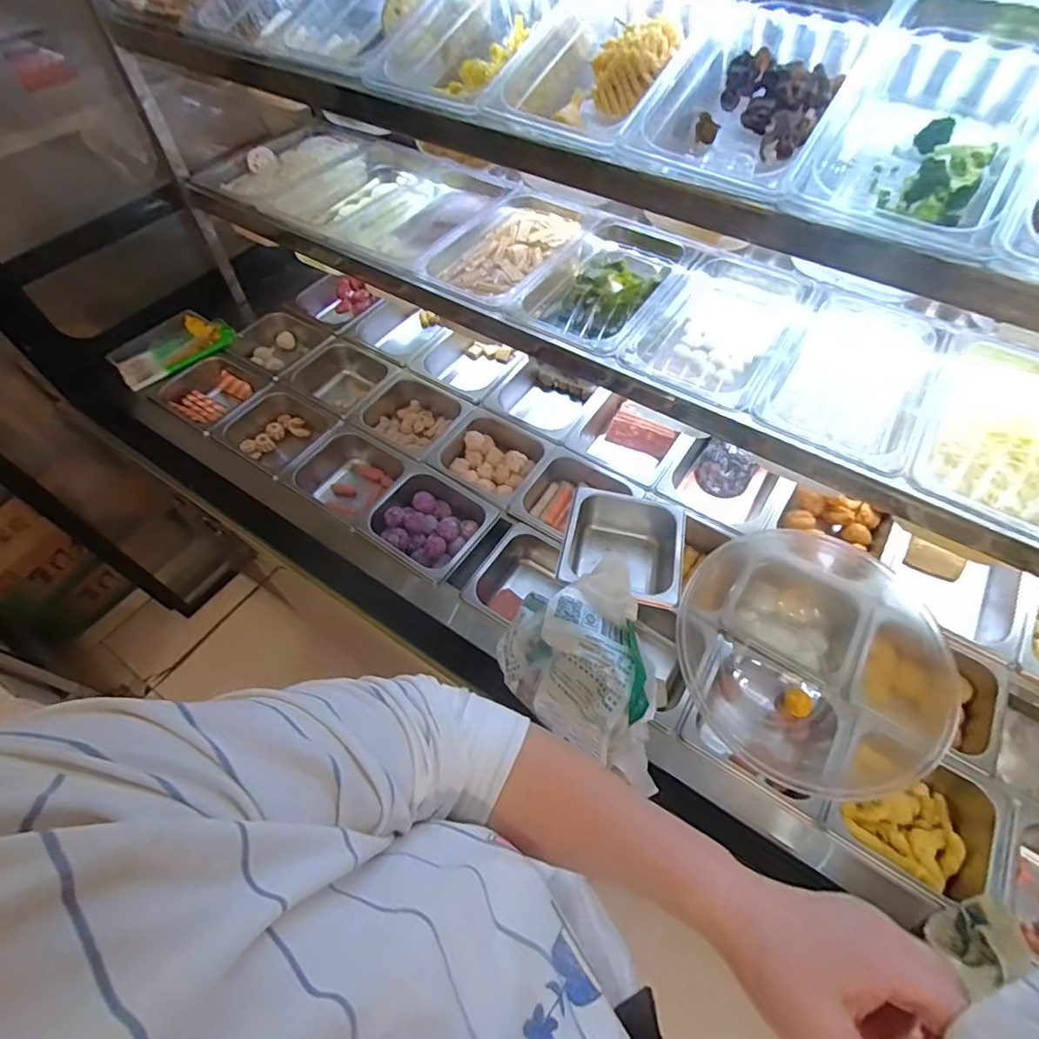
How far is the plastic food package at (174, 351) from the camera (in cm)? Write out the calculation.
Endpoints: (119, 375), (226, 323)
Physical size ≈ 23.3 cm
Size in the image = √((226 - 119)² + (375 - 323)²) = 119 px
Focal length ≈ 530 px
Distance from the camera = focal length · physical size / size in the image = 530 · 23.3 / 119 = 103.8 cm
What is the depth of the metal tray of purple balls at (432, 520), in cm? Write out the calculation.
Endpoints: (387, 495), (470, 552)
Physical size ≈ 16.3 cm
Size in the image = √((470 - 387)² + (552 - 495)²) = 101 px
Distance from the camera = focal length · physical size / size in the image = 530 · 16.3 / 101 = 85.5 cm
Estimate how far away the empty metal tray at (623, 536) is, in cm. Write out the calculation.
Endpoints: (565, 531), (682, 561)
Physical size ≈ 17.1 cm
Size in the image = √((682 - 565)² + (561 - 531)²) = 121 px
Distance from the camera = focal length · physical size / size in the image = 530 · 17.1 / 121 = 74.9 cm
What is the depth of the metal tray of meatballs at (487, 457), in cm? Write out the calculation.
Endpoints: (440, 442), (521, 493)
Physical size ≈ 16.9 cm
Size in the image = √((521 - 440)² + (493 - 442)²) = 96 px
Distance from the camera = focal length · physical size / size in the image = 530 · 16.9 / 96 = 93.3 cm
